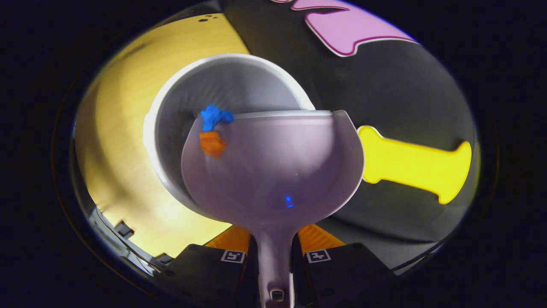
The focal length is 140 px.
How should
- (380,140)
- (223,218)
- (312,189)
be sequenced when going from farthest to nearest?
(380,140) → (312,189) → (223,218)

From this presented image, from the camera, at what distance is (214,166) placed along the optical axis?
0.523 ft

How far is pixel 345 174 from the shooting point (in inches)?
5.39

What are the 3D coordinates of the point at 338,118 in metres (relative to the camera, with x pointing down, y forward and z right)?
(-0.057, 0.159, 0.084)

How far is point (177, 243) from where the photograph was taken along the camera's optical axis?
27.2 centimetres

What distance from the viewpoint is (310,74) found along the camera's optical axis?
0.821ft

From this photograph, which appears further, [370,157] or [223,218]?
[370,157]

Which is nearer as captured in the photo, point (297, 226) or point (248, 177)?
point (297, 226)

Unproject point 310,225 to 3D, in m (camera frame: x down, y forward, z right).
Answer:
(0.073, 0.113, 0.034)

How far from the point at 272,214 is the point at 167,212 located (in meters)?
0.349

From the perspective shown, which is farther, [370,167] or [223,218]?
[370,167]

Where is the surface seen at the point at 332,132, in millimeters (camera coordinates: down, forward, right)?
(-36, 163, 75)

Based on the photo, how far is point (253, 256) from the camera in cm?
7.0

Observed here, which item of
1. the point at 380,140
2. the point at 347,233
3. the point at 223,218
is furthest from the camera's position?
the point at 347,233

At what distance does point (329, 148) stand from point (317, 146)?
0.016 m

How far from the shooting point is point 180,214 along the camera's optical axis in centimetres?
29.6

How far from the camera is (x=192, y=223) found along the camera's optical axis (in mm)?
316

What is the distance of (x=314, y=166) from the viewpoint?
158 mm

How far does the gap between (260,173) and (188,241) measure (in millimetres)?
418

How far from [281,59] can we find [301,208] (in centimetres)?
38.3

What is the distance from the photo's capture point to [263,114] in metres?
0.170

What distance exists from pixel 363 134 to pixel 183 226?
550mm

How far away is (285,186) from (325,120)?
10.7 cm
